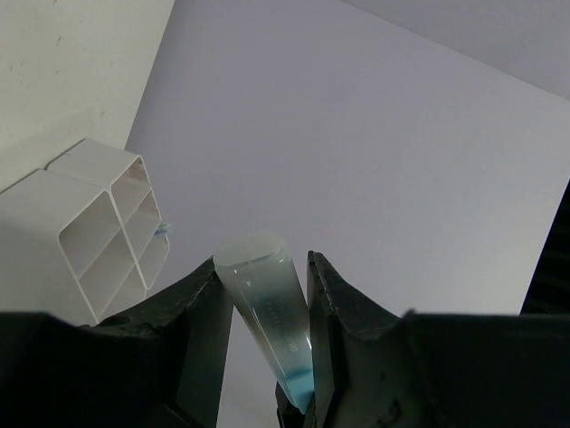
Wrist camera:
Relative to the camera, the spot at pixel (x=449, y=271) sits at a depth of 744 mm.
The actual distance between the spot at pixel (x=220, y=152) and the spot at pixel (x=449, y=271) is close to 529 mm.
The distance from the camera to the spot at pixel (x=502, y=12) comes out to 575 mm.
